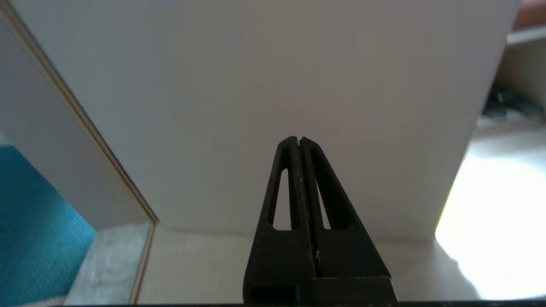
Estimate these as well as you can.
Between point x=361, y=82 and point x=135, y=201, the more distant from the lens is point x=135, y=201.
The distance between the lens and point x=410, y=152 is 65.3 centimeters.
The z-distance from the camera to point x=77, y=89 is 68.8 centimeters.
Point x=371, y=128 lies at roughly 62.5 centimeters from the camera.
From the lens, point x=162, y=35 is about 55.9 centimeters away.
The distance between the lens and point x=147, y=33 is 55.9 centimeters.
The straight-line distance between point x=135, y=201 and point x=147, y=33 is 63.7 centimeters.
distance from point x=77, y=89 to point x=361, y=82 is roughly 68.2 centimeters
